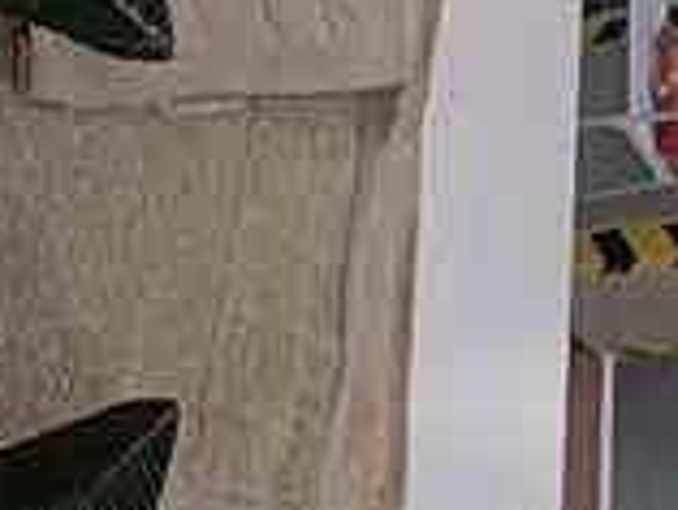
(1) Which of the two, the point at x=598, y=265 or the point at x=351, y=283, is further from the camera?
Solution: point at x=598, y=265
(2) What distance separates the point at x=585, y=131 from the point at x=598, y=265? [metres] Digits only.
Solution: 0.36
(3) Find the depth of the point at x=585, y=131. [metres] Digits only.
Solution: 2.36
(4) How far back from the lens is the point at x=624, y=179? [metres] Digits only.
Solution: 2.20
(5) does the point at x=602, y=79 exceed 1 meter in distance from the camera
Solution: yes
(6) If you measured from the camera, would the point at x=667, y=196 or the point at x=373, y=19 be closer?
Solution: point at x=373, y=19
